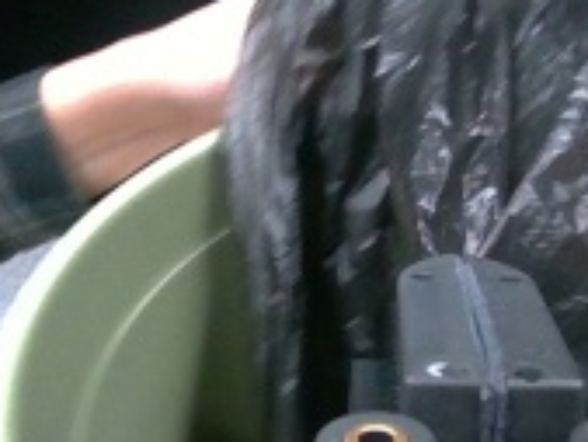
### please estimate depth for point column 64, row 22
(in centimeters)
The camera is 118.5 cm from point column 64, row 22.

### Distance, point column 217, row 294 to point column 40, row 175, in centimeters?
~15.6 cm

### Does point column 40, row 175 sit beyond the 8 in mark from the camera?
yes

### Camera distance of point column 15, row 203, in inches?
Depth: 14.6 in.

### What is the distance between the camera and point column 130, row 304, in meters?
It's roughly 0.223 m from the lens.

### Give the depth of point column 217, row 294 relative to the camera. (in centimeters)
Close to 24.6 cm.

